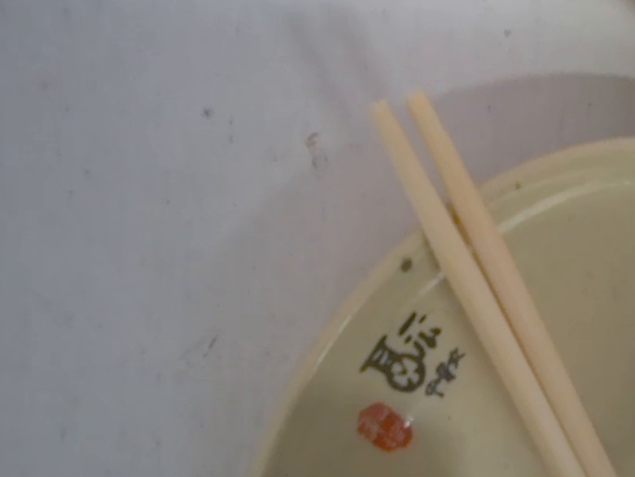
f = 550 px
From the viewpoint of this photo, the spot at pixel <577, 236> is 0.098 m away.
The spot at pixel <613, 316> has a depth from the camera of 0.102 m.
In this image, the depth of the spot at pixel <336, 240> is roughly 0.107 m.
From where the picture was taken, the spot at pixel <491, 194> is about 0.095 m away.
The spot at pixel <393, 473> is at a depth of 0.101 m.
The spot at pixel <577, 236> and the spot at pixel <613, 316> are 0.019 m apart.
